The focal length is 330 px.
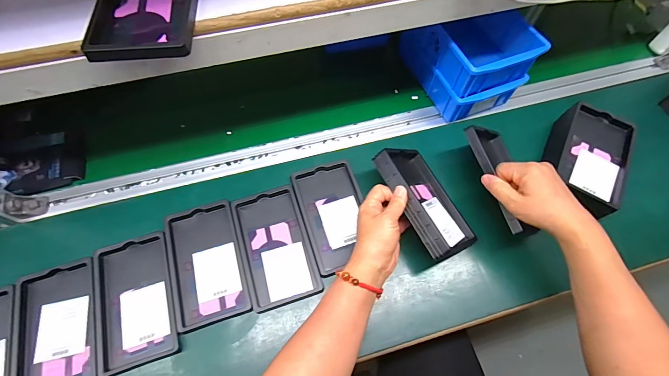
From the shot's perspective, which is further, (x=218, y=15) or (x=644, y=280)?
(x=644, y=280)

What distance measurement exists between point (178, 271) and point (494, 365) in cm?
108.5

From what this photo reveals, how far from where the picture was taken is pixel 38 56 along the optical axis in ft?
1.04

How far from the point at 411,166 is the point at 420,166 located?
13 millimetres

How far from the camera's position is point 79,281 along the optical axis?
0.43 meters

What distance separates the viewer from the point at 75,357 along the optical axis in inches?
15.73

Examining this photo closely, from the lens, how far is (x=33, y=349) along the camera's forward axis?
1.325 ft

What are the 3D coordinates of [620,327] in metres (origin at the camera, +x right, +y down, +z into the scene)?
(0.295, 0.144, 0.342)

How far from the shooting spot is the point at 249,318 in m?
0.42

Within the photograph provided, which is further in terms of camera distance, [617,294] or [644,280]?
[644,280]

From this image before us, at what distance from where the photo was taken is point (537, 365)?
3.354ft

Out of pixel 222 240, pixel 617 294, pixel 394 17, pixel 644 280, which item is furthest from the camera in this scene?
pixel 644 280

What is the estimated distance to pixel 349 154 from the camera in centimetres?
55.7

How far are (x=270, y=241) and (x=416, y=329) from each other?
22.6cm

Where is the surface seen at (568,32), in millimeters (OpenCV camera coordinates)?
(607, -404, 862)

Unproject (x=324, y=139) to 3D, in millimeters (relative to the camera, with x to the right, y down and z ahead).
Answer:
(-16, -80, 552)

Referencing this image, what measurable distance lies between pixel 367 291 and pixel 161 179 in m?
0.36

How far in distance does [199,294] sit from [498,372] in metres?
1.07

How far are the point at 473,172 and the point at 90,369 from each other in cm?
56.5

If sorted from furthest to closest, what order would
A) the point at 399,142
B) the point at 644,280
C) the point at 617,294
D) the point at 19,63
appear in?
1. the point at 644,280
2. the point at 399,142
3. the point at 617,294
4. the point at 19,63

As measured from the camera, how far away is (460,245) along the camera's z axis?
1.492ft

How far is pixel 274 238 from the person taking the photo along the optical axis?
470 millimetres

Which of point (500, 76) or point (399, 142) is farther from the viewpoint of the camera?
point (399, 142)
